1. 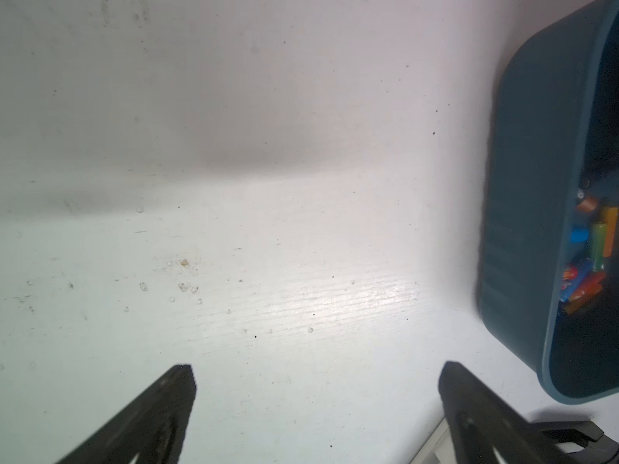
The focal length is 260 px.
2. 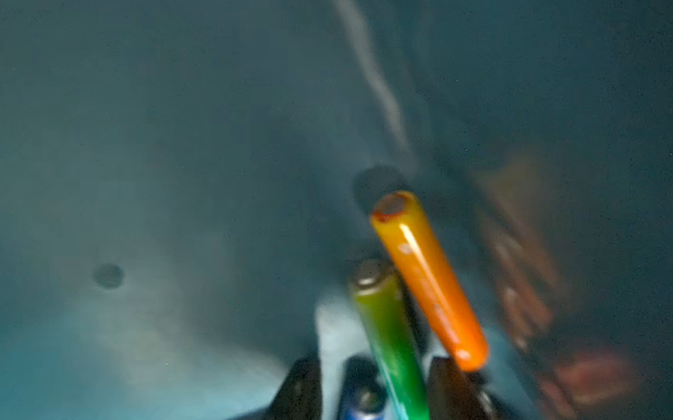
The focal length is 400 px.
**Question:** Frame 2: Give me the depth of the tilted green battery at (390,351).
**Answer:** 9.1 centimetres

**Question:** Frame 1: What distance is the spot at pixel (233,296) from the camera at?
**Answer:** 17.5 centimetres

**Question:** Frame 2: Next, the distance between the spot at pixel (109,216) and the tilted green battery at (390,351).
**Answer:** 6.3 centimetres

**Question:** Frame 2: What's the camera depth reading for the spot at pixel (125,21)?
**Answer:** 6.7 centimetres

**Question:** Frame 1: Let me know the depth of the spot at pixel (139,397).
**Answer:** 7.8 centimetres

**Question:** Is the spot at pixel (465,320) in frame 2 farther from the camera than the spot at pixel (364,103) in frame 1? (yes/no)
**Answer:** no

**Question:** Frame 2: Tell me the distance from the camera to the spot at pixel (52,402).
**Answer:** 10.6 centimetres

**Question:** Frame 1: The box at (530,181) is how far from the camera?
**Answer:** 15.2 centimetres

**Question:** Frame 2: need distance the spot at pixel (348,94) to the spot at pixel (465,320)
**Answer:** 5.3 centimetres

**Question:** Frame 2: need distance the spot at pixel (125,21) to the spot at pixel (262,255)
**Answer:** 4.8 centimetres

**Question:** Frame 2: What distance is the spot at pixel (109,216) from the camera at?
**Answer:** 8.4 centimetres

